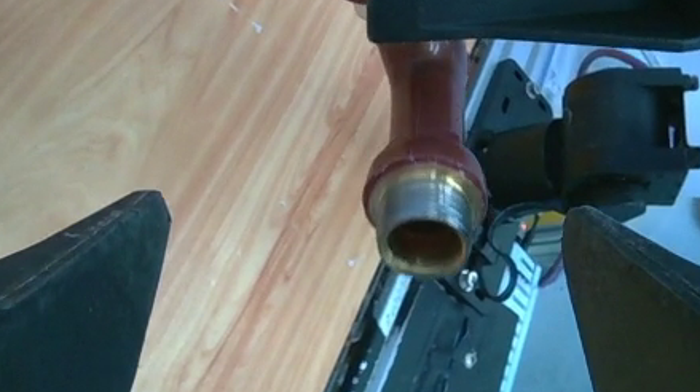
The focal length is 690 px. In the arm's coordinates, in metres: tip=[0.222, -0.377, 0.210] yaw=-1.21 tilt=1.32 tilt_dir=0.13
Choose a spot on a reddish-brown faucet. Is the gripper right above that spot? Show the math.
Reddish-brown faucet: at (424, 99)
Where the gripper would land: (363, 215)
Offset right in the image ≈ 0.013 m
Offset up in the image ≈ 0.028 m
Image right, in the arm's axes = (cos(yaw), sin(yaw)) = (cos(-1.21), sin(-1.21)) = (0.353, -0.936)
Image up, in the arm's axes = (-sin(yaw), cos(yaw)) = (0.936, 0.353)
Move = offset right × image right + offset up × image up = 0.013 × (0.353, -0.936) + 0.028 × (0.936, 0.353) = (0.031, -0.002) m
New position = tip + move = (0.222, -0.377) + (0.031, -0.002) = (0.253, -0.379) m
Length of the move = √(0.031² + (-0.002)²) = 0.031 m
Lined up (within 0.02 m)? 0.031 ≥ 0.02, so no
